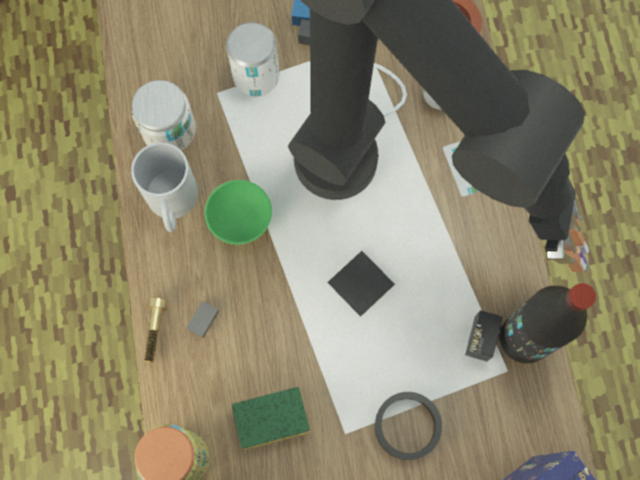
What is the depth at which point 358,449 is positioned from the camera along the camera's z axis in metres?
1.26

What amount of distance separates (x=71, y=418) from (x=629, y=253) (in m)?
1.43

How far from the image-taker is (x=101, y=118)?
7.608 feet

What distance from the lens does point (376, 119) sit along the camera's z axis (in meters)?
1.25

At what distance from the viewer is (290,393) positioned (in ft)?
4.08

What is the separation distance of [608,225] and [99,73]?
1380 mm

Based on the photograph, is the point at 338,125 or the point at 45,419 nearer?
the point at 338,125

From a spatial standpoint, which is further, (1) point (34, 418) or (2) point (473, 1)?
(1) point (34, 418)

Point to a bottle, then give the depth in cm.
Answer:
[546, 322], 109.5 cm

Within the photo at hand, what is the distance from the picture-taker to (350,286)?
52.00 inches

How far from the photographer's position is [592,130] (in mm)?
2305

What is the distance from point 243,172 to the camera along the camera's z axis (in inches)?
54.15

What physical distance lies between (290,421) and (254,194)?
1.139 feet

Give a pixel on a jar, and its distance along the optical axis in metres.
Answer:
(163,114), 1.296 metres

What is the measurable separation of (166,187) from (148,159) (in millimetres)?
75

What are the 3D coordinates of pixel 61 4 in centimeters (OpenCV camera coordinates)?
(-70.3, -64.0, 240.9)

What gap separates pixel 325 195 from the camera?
4.399 feet

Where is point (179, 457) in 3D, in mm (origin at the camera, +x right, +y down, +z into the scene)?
(-178, 275, 1120)

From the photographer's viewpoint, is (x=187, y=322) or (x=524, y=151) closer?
(x=524, y=151)
